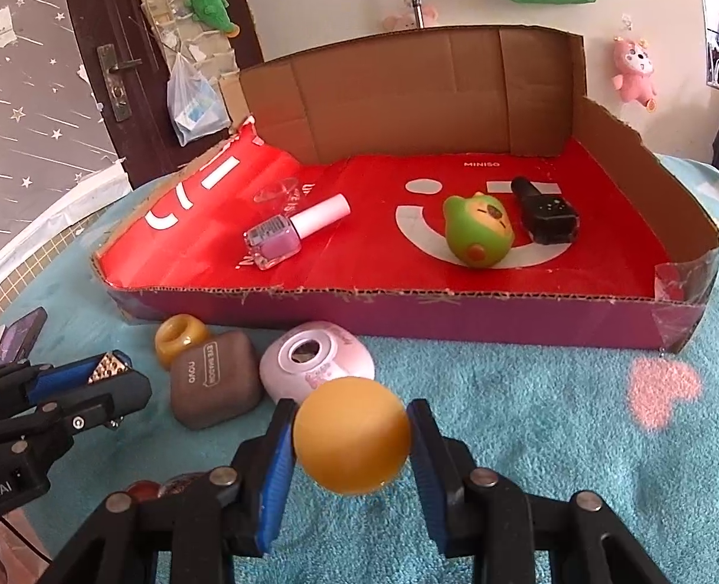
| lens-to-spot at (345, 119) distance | 35.7 centimetres |
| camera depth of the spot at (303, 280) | 22.4 centimetres |
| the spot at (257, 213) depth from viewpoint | 32.2 centimetres |
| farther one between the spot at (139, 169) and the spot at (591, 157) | the spot at (139, 169) |
